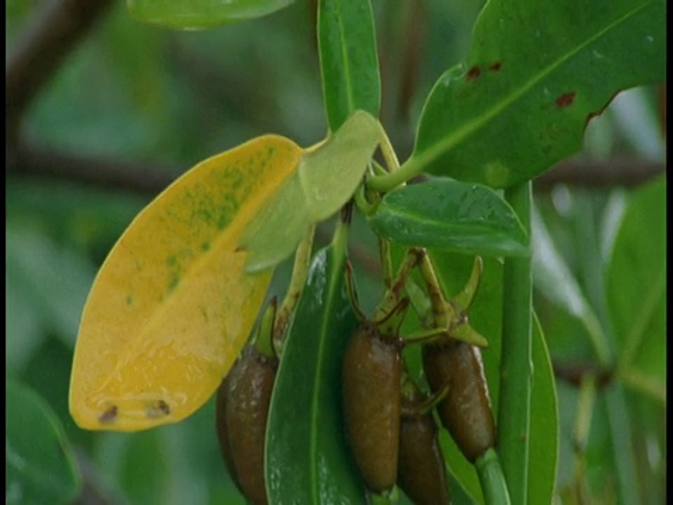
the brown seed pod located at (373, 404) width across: 12 millimetres.
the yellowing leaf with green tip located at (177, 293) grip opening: 33 millimetres.
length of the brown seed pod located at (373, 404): 35 millimetres.
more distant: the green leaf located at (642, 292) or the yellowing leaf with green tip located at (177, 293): The green leaf.
